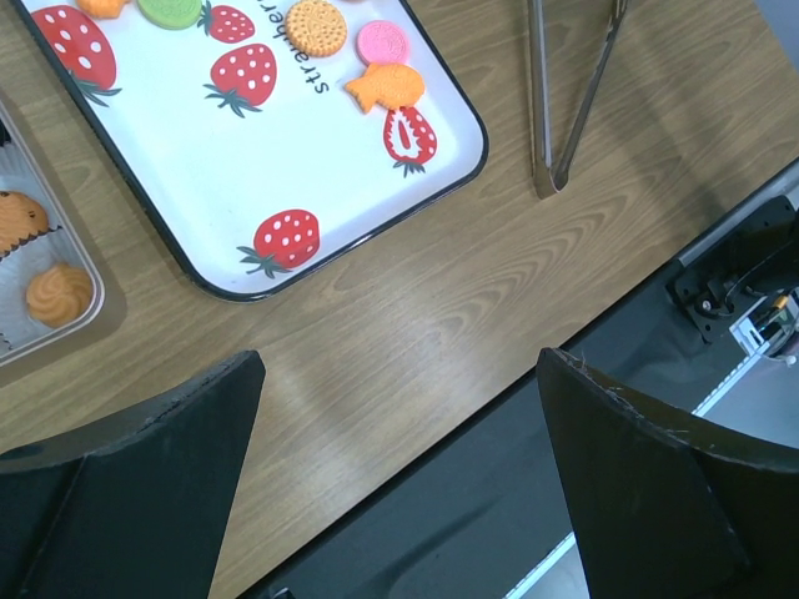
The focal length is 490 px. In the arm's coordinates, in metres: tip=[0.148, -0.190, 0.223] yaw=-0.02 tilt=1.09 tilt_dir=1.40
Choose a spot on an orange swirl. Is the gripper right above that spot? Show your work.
Orange swirl: at (59, 293)
Where the gripper would land: (316, 381)
Error right in the image ≈ -0.163 m
Error up in the image ≈ 0.053 m
Image right, in the arm's axes = (cos(yaw), sin(yaw)) = (cos(-0.02), sin(-0.02)) = (1.000, -0.020)
Image up, in the arm's axes = (-sin(yaw), cos(yaw)) = (0.020, 1.000)
Move = error right × image right + error up × image up = -0.163 × (1.000, -0.020) + 0.053 × (0.020, 1.000) = (-0.162, 0.056) m
Goal = tip + move = (0.148, -0.190) + (-0.162, 0.056) = (-0.014, -0.134) m
Length of the move = √((-0.162)² + 0.056²) = 0.171 m
Lined up (within 0.02 m)? 0.171 ≥ 0.02, so no
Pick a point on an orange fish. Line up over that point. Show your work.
Orange fish: at (392, 86)
Where the gripper would land: (316, 381)
Error right in the image ≈ 0.050 m
Error up in the image ≈ 0.233 m
Image right, in the arm's axes = (cos(yaw), sin(yaw)) = (cos(-0.02), sin(-0.02)) = (1.000, -0.020)
Image up, in the arm's axes = (-sin(yaw), cos(yaw)) = (0.020, 1.000)
Move = error right × image right + error up × image up = 0.050 × (1.000, -0.020) + 0.233 × (0.020, 1.000) = (0.055, 0.232) m
Goal = tip + move = (0.148, -0.190) + (0.055, 0.232) = (0.203, 0.042) m
Length of the move = √(0.055² + 0.232²) = 0.238 m
Lined up before moving (within 0.02 m)? 0.238 ≥ 0.02, so no
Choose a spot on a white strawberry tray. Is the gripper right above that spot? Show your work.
White strawberry tray: at (256, 165)
Where the gripper would land: (316, 381)
Error right in the image ≈ -0.050 m
Error up in the image ≈ 0.160 m
Image right, in the arm's axes = (cos(yaw), sin(yaw)) = (cos(-0.02), sin(-0.02)) = (1.000, -0.020)
Image up, in the arm's axes = (-sin(yaw), cos(yaw)) = (0.020, 1.000)
Move = error right × image right + error up × image up = -0.050 × (1.000, -0.020) + 0.160 × (0.020, 1.000) = (-0.047, 0.161) m
Goal = tip + move = (0.148, -0.190) + (-0.047, 0.161) = (0.101, -0.029) m
Length of the move = √((-0.047)² + 0.161²) = 0.168 m
Lined up (within 0.02 m)? 0.168 ≥ 0.02, so no
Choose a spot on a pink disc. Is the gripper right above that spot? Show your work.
Pink disc: at (383, 44)
Where the gripper would land: (316, 381)
Error right in the image ≈ 0.044 m
Error up in the image ≈ 0.276 m
Image right, in the arm's axes = (cos(yaw), sin(yaw)) = (cos(-0.02), sin(-0.02)) = (1.000, -0.020)
Image up, in the arm's axes = (-sin(yaw), cos(yaw)) = (0.020, 1.000)
Move = error right × image right + error up × image up = 0.044 × (1.000, -0.020) + 0.276 × (0.020, 1.000) = (0.050, 0.275) m
Goal = tip + move = (0.148, -0.190) + (0.050, 0.275) = (0.198, 0.085) m
Length of the move = √(0.050² + 0.275²) = 0.280 m
Lined up (within 0.02 m)? 0.280 ≥ 0.02, so no
